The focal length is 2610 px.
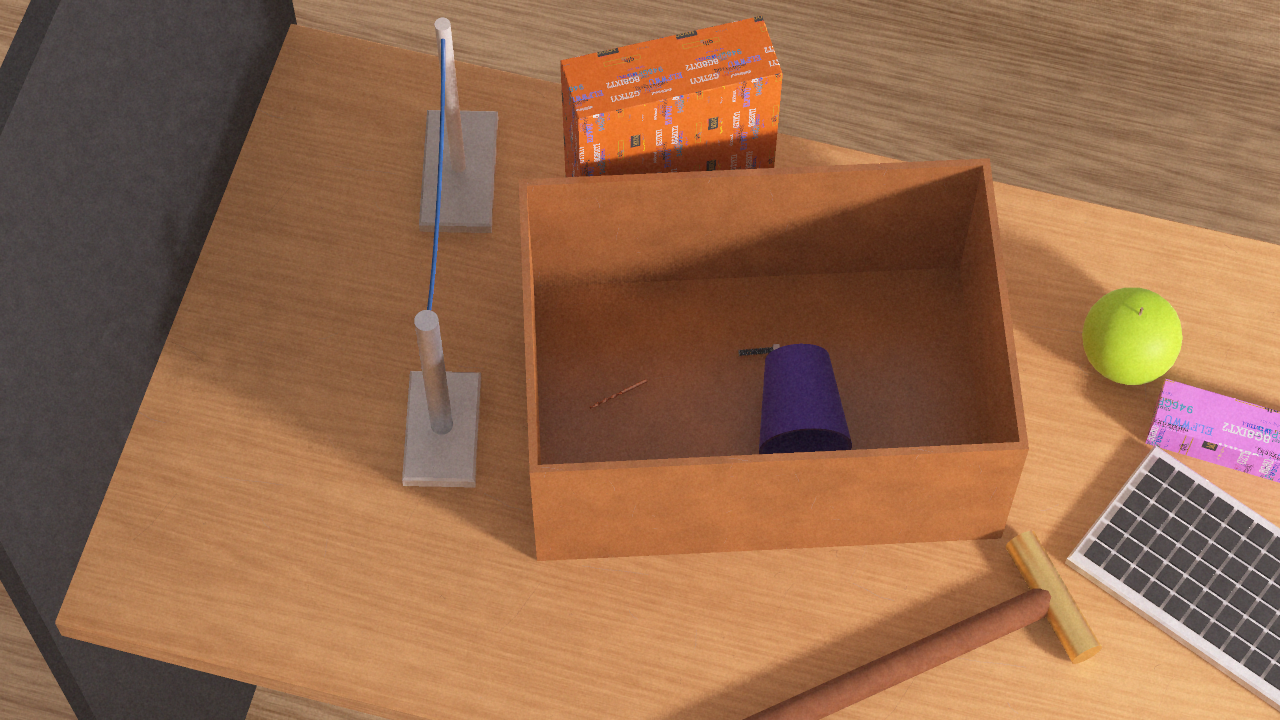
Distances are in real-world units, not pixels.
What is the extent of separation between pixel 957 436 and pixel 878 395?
0.245ft

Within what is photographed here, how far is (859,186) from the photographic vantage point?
2.124 metres

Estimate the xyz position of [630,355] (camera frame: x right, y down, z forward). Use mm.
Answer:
(-8, -4, 2213)

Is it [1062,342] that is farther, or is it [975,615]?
[1062,342]

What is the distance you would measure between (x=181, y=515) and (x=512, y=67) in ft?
3.899

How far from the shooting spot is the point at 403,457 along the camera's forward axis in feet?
7.127

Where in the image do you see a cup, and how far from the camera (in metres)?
(801, 403), 2.111 metres

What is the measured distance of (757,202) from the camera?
7.014 feet

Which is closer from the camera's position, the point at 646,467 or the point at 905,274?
the point at 646,467

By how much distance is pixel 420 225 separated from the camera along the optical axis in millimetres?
2261

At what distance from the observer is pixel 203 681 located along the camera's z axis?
2610mm

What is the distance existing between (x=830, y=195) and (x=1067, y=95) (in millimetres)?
1135

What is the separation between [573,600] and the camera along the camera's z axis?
211.4 centimetres

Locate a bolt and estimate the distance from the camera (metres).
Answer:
[758,350], 2.208 metres

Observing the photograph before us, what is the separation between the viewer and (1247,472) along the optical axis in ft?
7.102

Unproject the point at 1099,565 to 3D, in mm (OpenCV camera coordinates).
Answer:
(371, 166, 2111)

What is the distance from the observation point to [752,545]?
2.124 meters

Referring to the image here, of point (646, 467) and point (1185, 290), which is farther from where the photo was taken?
point (1185, 290)

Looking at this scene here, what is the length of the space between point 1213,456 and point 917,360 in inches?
10.12
